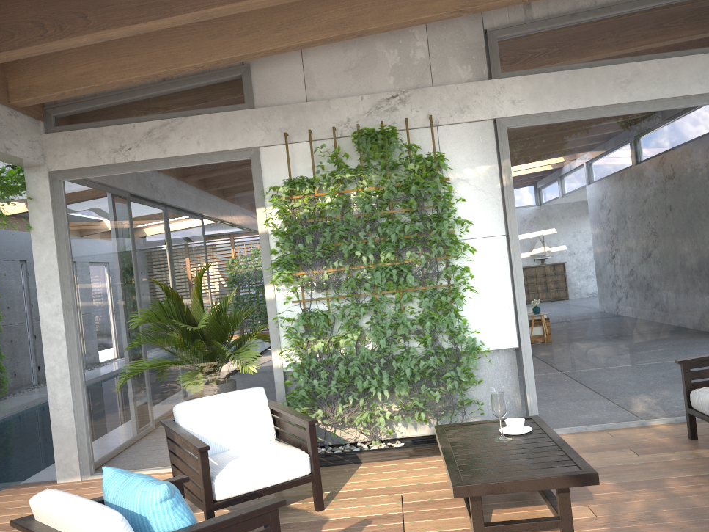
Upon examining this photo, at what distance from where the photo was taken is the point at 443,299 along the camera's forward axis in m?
5.19

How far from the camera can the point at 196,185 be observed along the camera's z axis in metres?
5.56

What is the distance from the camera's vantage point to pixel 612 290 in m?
5.38

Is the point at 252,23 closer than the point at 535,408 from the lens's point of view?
Yes

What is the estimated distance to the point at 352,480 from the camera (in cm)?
475

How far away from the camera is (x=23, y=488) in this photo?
5.51 meters

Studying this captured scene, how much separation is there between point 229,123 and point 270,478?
9.70 ft

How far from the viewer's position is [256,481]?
13.0ft

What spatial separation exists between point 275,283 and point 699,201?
140 inches

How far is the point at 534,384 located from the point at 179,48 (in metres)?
3.90

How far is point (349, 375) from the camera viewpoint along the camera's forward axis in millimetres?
5535

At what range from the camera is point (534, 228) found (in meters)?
5.42

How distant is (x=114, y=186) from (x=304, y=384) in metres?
2.36

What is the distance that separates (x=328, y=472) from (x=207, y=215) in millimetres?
2346

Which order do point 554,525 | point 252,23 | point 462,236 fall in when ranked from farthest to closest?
point 462,236 → point 252,23 → point 554,525

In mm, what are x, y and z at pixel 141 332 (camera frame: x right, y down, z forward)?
(-1822, 572, 5577)

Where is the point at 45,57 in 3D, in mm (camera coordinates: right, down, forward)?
(-2400, -1615, 5064)

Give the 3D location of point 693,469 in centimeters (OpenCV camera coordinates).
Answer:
(220, 132, 420)

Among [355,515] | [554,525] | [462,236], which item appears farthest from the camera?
[462,236]

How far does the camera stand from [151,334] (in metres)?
5.57

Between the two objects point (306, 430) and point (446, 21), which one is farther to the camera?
point (446, 21)

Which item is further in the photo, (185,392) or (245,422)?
(185,392)

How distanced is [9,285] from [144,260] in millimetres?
8169
